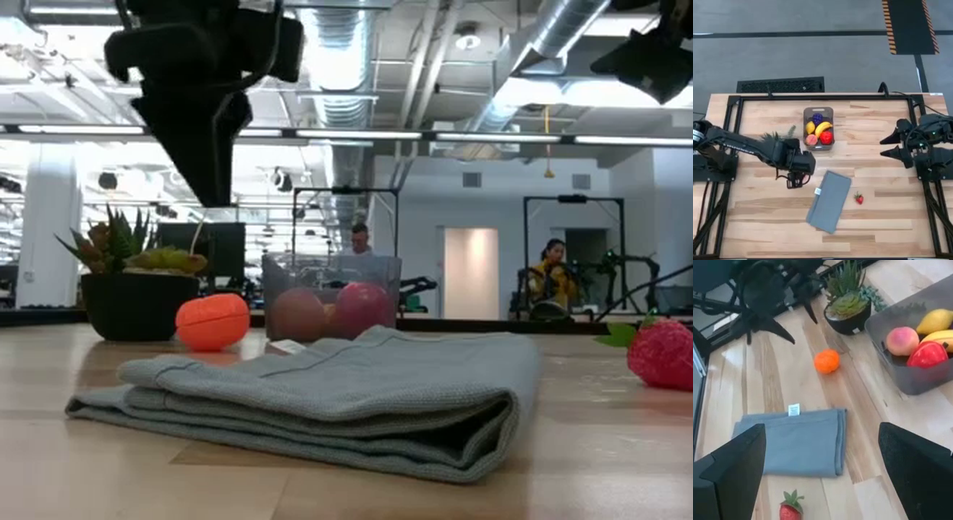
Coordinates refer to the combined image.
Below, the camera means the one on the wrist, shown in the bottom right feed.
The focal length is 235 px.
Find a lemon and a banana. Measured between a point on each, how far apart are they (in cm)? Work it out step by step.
Lemon: at (936, 320), depth ≈ 39.1 cm
Banana: at (949, 338), depth ≈ 36.5 cm
Offset across the image ≈ 3.7 cm
Depth offset = 39.1 - 36.5 = 2.6 cm
Total distance = sqrt(offset across the image^2 + depth offset^2) = sqrt(3.7^2 + 2.6^2) = 4.5 cm
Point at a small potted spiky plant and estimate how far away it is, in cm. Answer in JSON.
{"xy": [847, 305], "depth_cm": 46.9}
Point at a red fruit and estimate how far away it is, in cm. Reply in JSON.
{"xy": [928, 354], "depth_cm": 34.6}
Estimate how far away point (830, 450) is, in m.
0.367
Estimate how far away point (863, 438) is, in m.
0.371
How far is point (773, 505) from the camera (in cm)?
37.2
